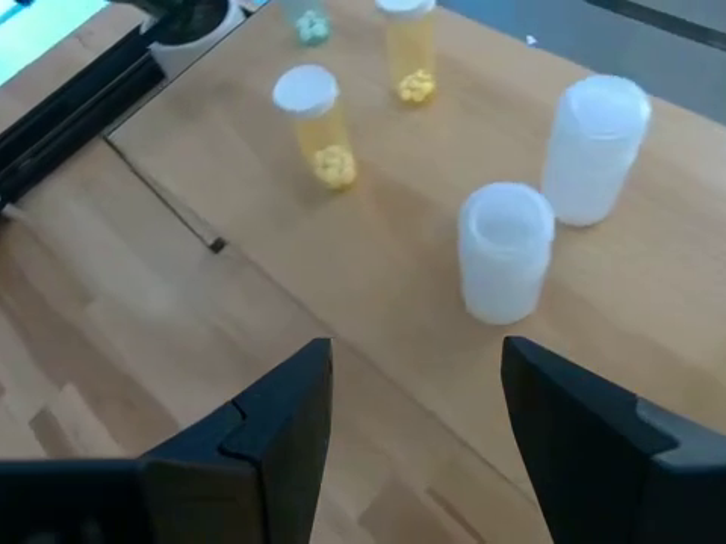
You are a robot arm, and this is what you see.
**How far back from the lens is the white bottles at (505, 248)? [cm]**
~16.1 centimetres

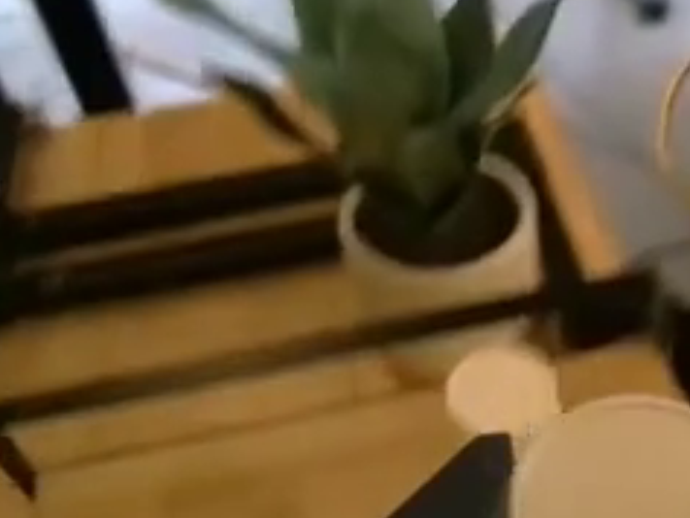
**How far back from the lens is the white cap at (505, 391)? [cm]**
~22.2 centimetres

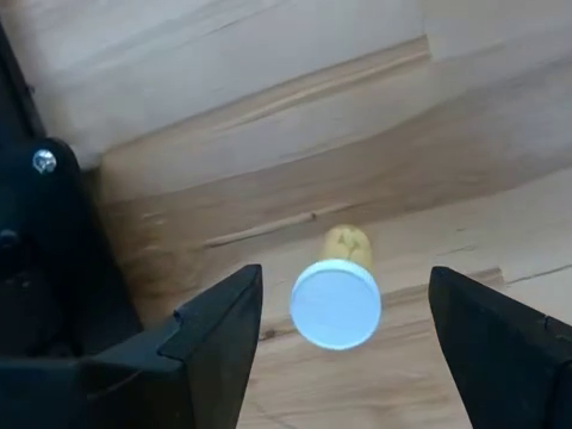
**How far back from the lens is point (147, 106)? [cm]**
~19.0 centimetres

